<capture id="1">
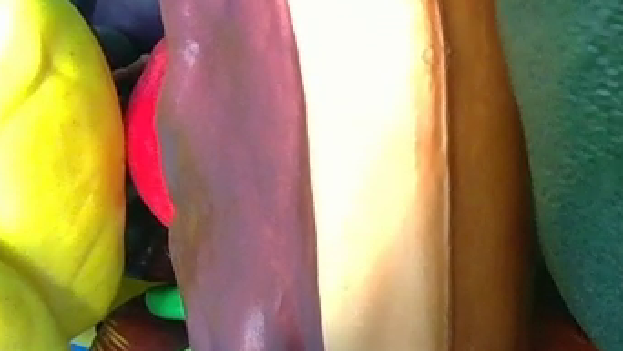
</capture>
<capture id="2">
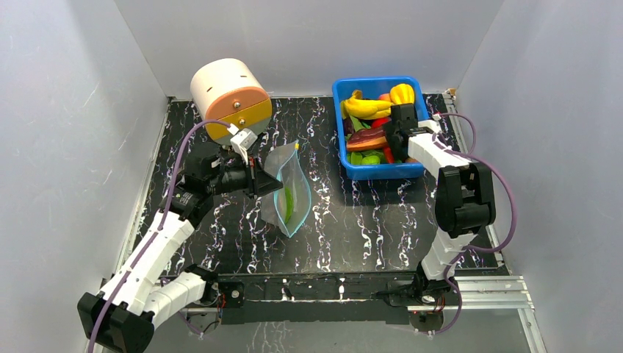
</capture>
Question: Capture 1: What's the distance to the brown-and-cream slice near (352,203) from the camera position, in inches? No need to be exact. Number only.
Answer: 5

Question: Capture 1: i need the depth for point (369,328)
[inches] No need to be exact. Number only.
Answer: 5

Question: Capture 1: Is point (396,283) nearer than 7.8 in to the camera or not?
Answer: yes

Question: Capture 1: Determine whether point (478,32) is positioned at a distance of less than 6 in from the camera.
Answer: yes

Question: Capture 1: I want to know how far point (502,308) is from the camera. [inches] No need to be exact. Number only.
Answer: 5

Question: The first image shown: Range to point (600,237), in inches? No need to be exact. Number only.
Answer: 4

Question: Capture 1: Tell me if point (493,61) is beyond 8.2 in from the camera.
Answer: no

